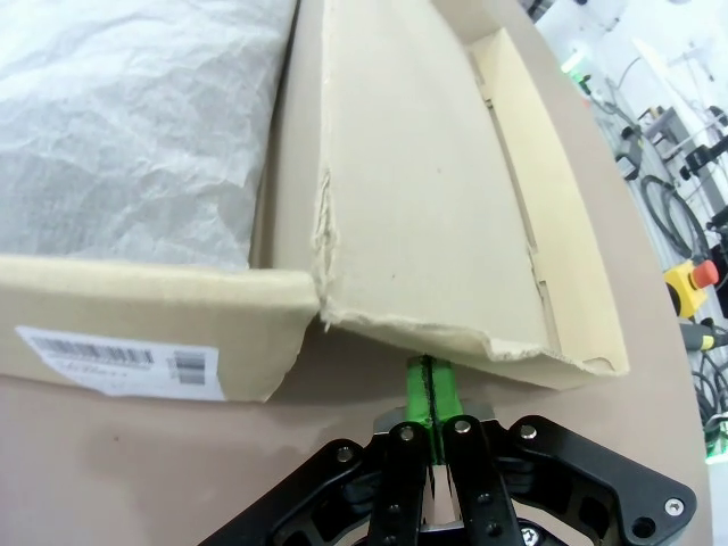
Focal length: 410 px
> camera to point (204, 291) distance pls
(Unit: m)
About 0.065 metres.
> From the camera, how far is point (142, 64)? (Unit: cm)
Estimated at 11.7 centimetres.
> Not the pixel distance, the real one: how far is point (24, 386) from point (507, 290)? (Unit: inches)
It comes to 9.0 inches.
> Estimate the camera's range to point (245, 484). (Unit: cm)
It's roughly 15.6 centimetres from the lens.
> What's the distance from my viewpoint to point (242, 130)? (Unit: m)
I'd estimate 0.155 metres.
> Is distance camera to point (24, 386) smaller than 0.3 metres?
Yes.
